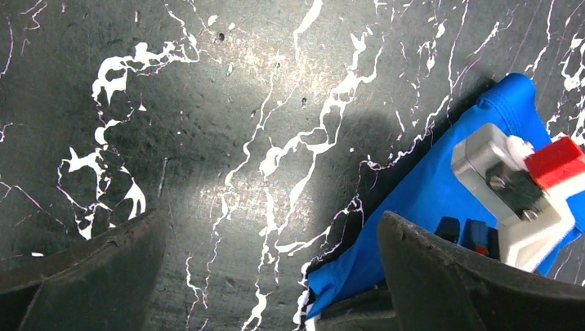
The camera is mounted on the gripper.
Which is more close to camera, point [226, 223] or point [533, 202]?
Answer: point [533, 202]
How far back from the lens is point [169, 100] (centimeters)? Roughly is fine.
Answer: 21 centimeters
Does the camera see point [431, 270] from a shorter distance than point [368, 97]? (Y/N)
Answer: Y
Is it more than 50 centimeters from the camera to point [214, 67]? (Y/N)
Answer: N
